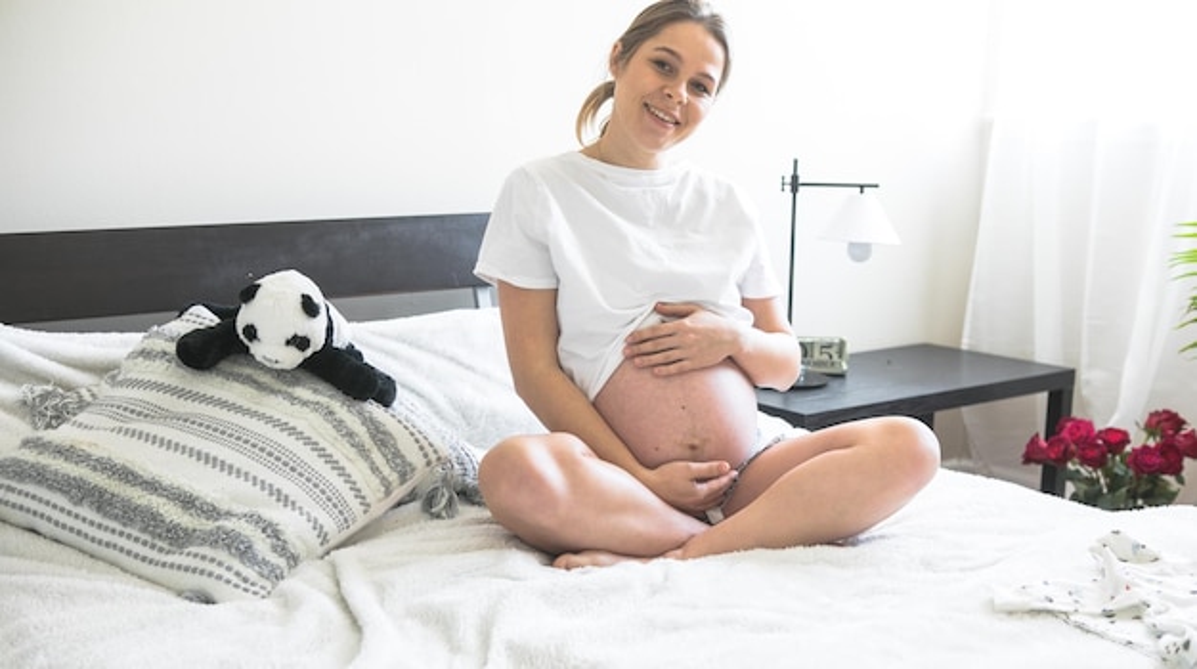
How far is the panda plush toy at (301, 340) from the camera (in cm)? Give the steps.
Opposite edges: (175, 342), (396, 386)
Actual size ≈ 28.4 cm
Apparent size = √((396 − 175)² + (386 − 342)²) = 225 px
Focal length ≈ 1160 px
Depth = focal length × actual size / apparent size = 1160 × 28.4 / 225 = 146.4 cm
